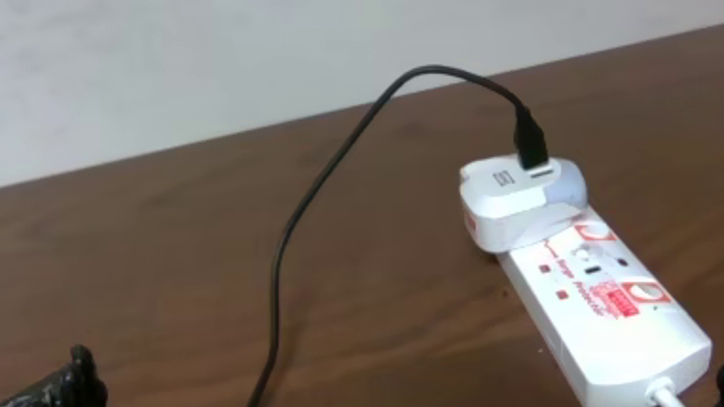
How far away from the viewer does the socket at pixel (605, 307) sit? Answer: 29.7 centimeters
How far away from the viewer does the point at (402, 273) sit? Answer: 39.2 centimeters
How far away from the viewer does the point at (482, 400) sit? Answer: 29.9 centimeters
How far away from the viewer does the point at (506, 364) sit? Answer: 31.3 centimeters
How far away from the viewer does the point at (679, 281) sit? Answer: 33.9 centimeters
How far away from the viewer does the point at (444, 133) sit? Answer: 54.4 centimeters
